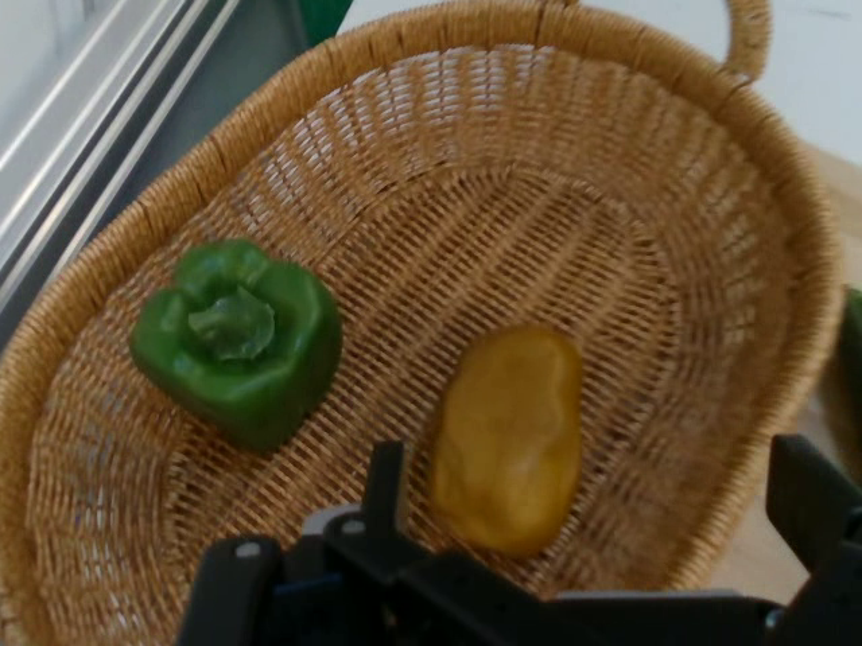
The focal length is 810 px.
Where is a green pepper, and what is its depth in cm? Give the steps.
Position in the image: (241, 338)
Opposite edges: (174, 282), (322, 399)
Span in the image = √((322 - 174)² + (399 - 282)²) = 189 px
Physical span ≈ 7.8 cm
Depth = focal length × physical span / span in the image = 810 × 7.8 / 189 = 33.4 cm
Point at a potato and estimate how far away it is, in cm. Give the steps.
Position in the image: (511, 439)
Opposite edges: (493, 551), (524, 325)
Span in the image = √((524 - 493)² + (551 - 325)²) = 228 px
Physical span ≈ 8.8 cm
Depth = focal length × physical span / span in the image = 810 × 8.8 / 228 = 31.3 cm
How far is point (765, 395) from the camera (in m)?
0.295
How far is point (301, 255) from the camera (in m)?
0.405
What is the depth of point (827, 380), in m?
0.357
